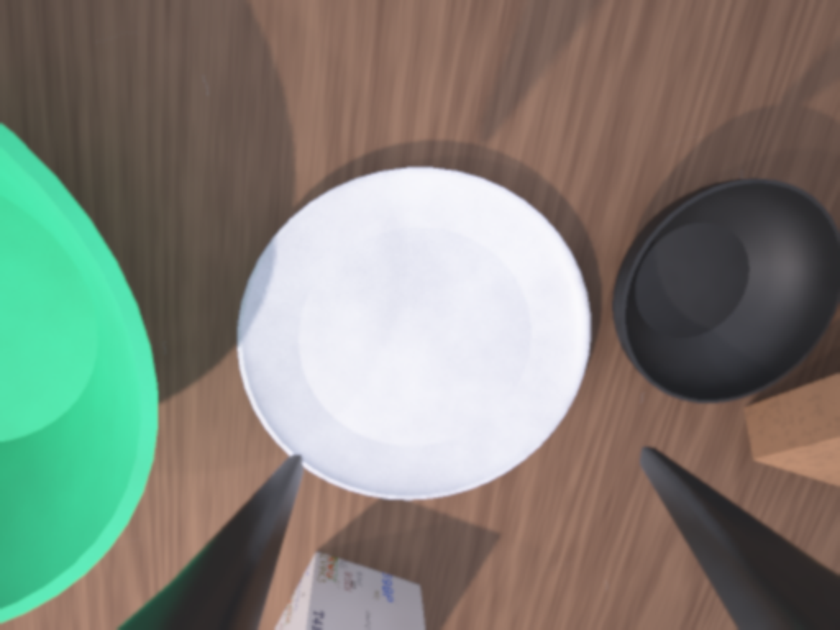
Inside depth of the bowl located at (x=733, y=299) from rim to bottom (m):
0.025 meters
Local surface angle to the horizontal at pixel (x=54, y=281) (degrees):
0 degrees
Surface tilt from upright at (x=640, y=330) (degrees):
57 degrees
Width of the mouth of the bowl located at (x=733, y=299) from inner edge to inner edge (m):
0.084 meters
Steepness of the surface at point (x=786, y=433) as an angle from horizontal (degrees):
90 degrees
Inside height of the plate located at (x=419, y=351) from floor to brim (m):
0.008 meters
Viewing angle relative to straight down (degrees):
19 degrees
